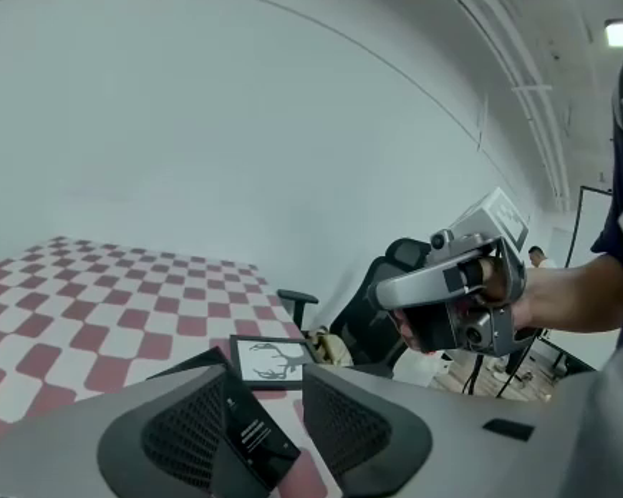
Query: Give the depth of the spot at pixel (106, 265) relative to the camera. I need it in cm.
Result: About 54.2 centimetres.
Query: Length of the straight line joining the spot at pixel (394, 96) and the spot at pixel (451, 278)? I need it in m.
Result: Close to 1.422 metres.
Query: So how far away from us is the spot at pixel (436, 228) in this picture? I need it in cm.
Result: Maybe 159.3 centimetres.
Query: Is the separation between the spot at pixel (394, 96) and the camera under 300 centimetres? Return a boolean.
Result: True
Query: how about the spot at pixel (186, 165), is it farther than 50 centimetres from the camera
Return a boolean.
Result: True
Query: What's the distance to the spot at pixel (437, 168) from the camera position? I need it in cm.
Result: Approximately 145.1 centimetres.
